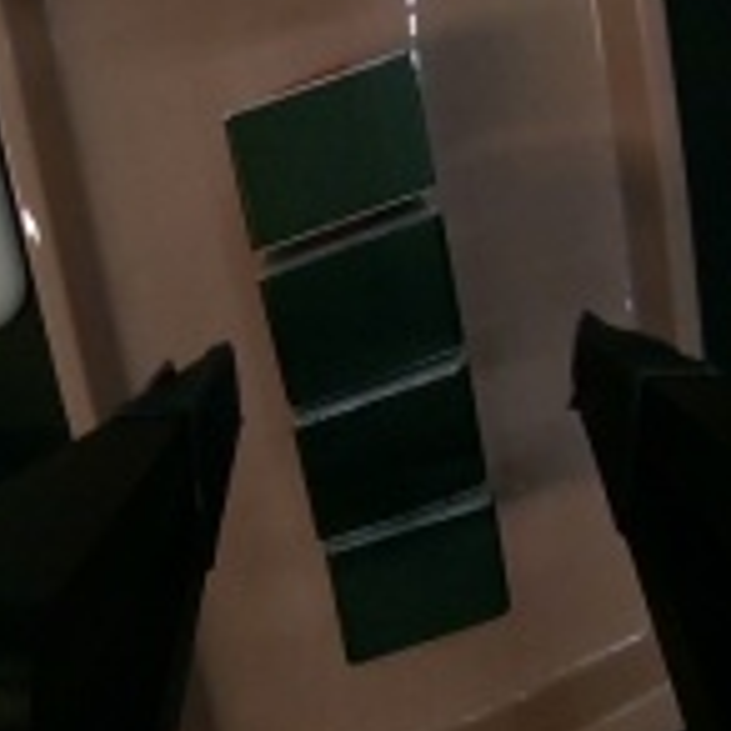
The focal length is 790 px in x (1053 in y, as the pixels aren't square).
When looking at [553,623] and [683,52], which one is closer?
[683,52]

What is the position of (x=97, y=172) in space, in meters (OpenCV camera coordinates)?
(-0.064, -0.035, 0.186)

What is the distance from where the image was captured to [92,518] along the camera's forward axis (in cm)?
9.0

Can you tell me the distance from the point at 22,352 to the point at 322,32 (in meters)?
0.094

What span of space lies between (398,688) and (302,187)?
11.8cm

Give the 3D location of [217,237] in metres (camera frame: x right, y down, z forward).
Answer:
(-0.036, -0.024, 0.191)

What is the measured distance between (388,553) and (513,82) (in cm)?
9.1

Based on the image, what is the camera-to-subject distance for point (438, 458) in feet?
0.523

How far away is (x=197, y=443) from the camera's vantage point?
11.9 cm

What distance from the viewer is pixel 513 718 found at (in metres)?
0.222

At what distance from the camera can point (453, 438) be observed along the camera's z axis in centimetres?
15.9

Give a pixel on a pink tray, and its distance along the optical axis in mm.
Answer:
(77,92), 182 mm

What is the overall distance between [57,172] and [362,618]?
0.103 m

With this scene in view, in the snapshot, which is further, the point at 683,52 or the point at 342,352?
the point at 683,52

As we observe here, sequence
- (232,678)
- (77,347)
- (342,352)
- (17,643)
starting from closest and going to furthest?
(17,643), (342,352), (77,347), (232,678)

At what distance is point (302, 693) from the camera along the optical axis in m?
0.218

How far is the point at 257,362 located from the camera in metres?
0.199

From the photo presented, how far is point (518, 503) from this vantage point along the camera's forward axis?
8.38 inches

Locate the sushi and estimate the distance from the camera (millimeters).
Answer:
[368,357], 155 millimeters
